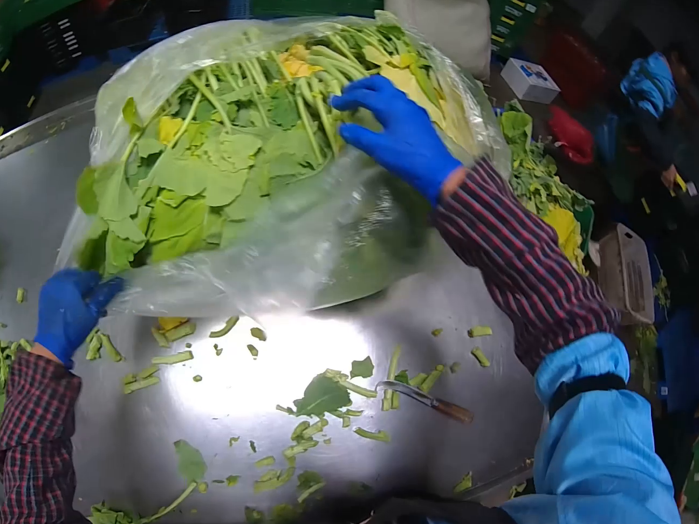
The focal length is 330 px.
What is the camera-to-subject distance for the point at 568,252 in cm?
86.7

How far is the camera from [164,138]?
0.350m

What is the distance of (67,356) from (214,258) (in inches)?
7.99

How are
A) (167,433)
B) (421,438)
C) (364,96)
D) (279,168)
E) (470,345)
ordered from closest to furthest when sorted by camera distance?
(364,96)
(279,168)
(167,433)
(421,438)
(470,345)

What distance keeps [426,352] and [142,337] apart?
1.733 feet

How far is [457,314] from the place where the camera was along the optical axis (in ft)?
2.157

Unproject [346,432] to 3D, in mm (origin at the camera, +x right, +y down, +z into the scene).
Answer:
(2, 297, 529)

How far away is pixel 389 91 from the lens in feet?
0.989

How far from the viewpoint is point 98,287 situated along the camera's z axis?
0.977ft

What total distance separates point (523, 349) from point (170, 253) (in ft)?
1.319

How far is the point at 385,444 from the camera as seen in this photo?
21.10 inches

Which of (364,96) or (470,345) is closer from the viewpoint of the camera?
(364,96)

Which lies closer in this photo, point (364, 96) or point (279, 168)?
point (364, 96)

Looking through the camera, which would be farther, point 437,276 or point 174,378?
point 437,276

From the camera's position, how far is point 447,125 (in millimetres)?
464

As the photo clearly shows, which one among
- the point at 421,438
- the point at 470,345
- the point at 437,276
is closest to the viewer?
the point at 421,438

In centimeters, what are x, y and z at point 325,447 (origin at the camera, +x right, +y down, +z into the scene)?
(-3.4, 32.1, 51.2)

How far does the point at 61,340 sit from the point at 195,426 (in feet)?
1.003

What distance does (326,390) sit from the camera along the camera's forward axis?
53.3 centimetres

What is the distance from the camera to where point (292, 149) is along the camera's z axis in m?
0.387

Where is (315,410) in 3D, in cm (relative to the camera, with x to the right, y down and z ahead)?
(-5.4, 25.1, 52.3)

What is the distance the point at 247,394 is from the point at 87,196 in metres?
0.406

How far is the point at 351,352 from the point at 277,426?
0.186m
